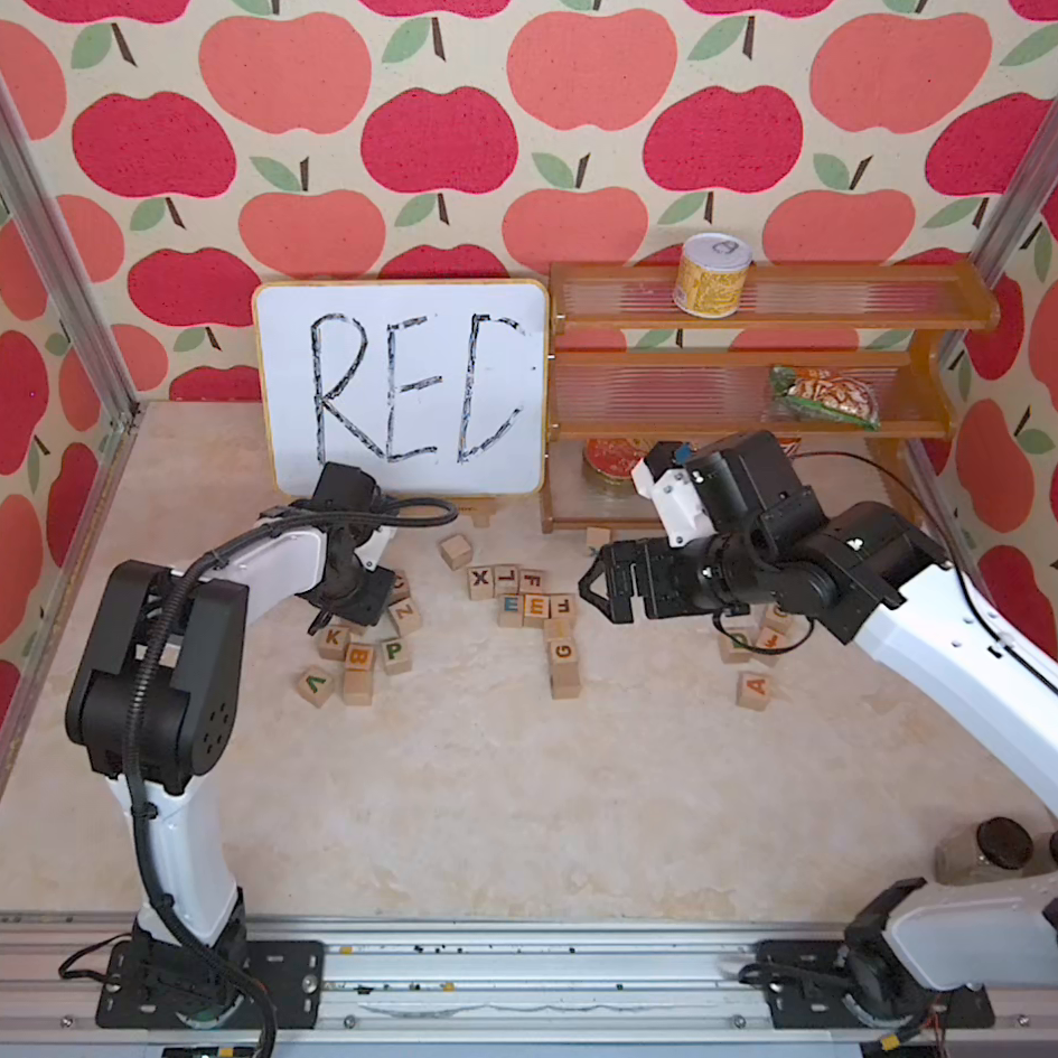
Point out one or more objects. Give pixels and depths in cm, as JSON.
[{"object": "green snack bag", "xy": [830, 392], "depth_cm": 95.5}]
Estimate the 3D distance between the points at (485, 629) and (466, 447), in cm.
22.7
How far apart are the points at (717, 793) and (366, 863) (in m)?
0.375
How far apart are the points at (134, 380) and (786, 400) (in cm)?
92.2
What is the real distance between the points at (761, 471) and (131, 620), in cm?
43.4
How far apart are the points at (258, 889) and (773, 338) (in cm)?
96.5
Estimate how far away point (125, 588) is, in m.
0.541
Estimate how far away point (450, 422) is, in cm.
101.6
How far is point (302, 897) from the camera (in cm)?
80.6
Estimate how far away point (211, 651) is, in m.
0.524
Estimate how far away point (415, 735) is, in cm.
90.9
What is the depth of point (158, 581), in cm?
56.4
